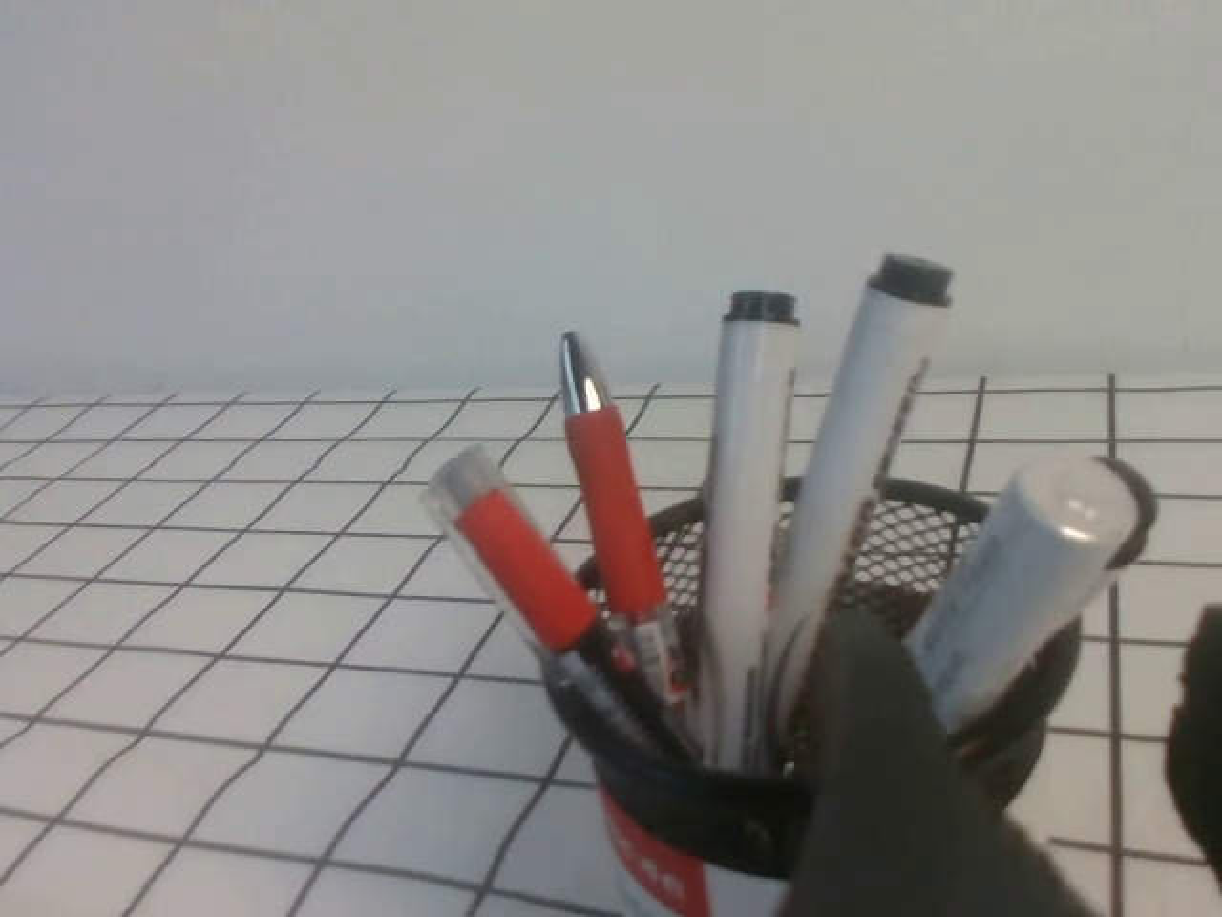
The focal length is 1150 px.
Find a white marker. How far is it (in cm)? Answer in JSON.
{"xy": [1024, 572], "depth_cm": 15.0}
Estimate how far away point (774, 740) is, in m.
0.219
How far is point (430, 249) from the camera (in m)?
0.543
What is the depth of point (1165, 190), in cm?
42.7
